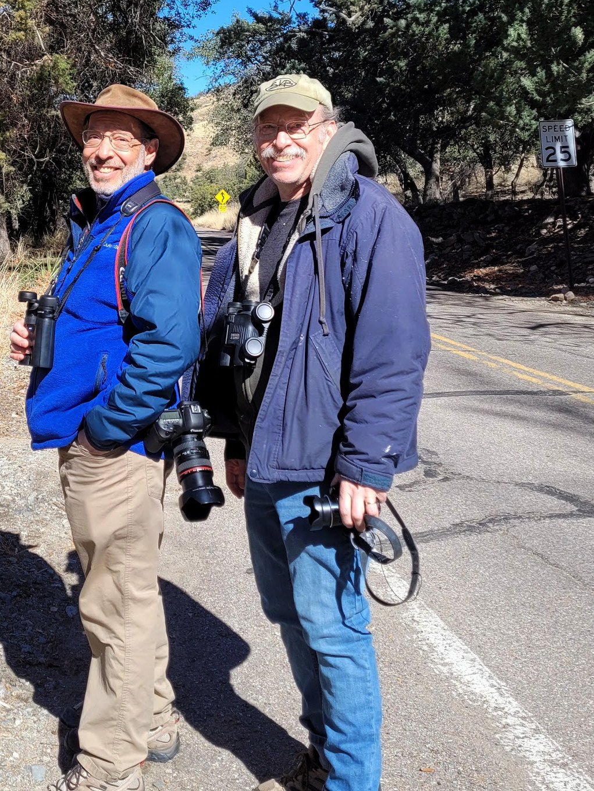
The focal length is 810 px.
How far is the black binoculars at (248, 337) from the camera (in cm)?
235.9
